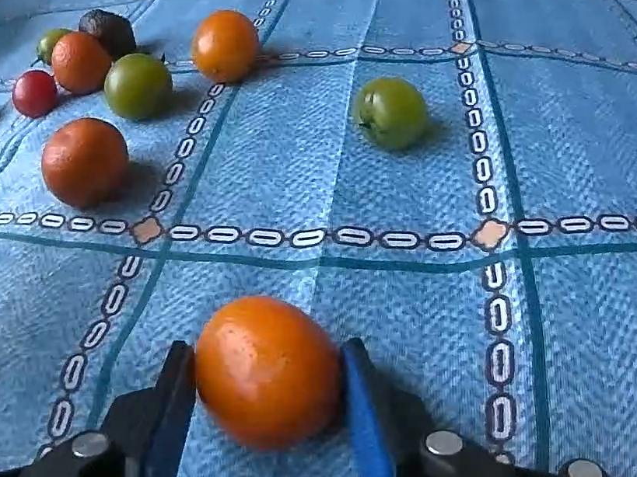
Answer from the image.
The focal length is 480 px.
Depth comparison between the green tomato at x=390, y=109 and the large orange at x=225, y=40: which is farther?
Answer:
large orange
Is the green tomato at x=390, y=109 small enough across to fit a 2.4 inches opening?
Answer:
yes
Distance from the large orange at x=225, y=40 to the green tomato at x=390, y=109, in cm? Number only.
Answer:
10.1
